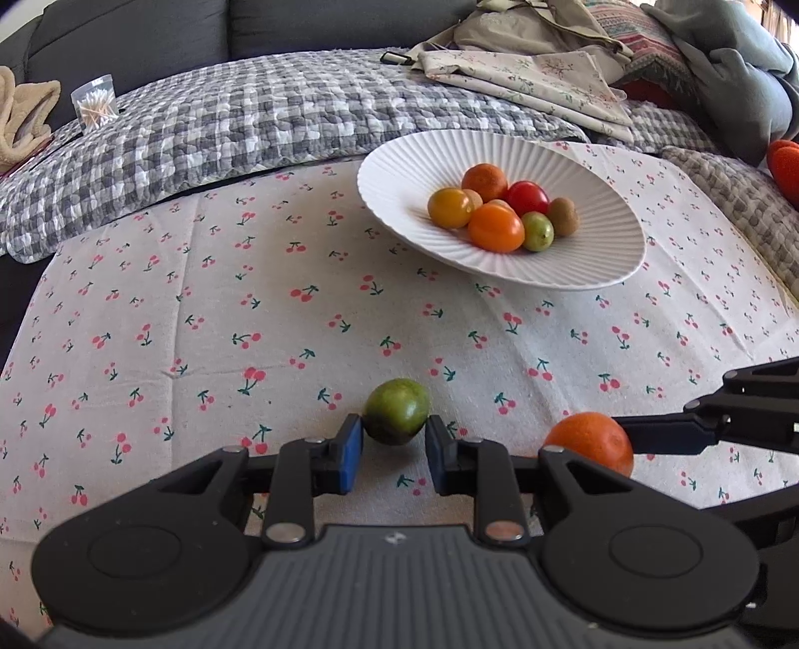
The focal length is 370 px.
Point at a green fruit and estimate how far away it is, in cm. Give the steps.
Position in the image: (398, 406)
Edges: (380, 442), (411, 380)
Size in pixels = sqrt((411 - 380)^2 + (442 - 380)^2) = 69 px
True size ≈ 3.0 cm
Distance from the camera = focal length * true size / size in pixels = 370 * 3.0 / 69 = 16.1 cm
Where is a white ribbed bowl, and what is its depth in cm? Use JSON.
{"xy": [398, 176], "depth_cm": 26.4}
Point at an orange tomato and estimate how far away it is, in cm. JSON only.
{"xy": [495, 228], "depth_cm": 22.7}
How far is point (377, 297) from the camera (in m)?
0.227
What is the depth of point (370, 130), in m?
0.337
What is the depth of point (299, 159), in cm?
32.4
